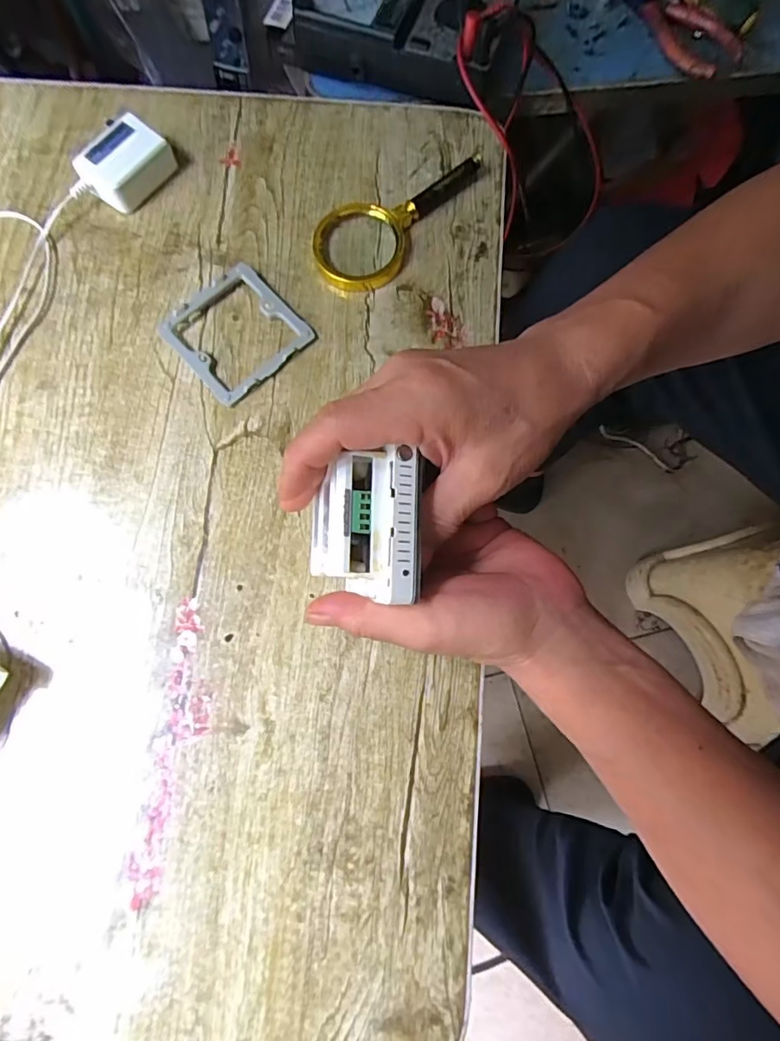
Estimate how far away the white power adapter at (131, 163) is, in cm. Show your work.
Opposite edges: (95, 196), (159, 134)
Actual size: about 6.9 cm
Size in the image = sqrt((159 - 95)^2 + (196 - 134)^2) = 89 px
Focal length: about 510 px
Distance from the camera = focal length * actual size / size in the image = 510 * 6.9 / 89 = 39.5 cm
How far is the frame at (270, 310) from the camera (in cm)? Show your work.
Opposite edges: (190, 370), (278, 294)
Actual size: about 8.4 cm
Size in the image = sqrt((278 - 190)^2 + (370 - 294)^2) = 116 px
Distance from the camera = focal length * actual size / size in the image = 510 * 8.4 / 116 = 36.9 cm
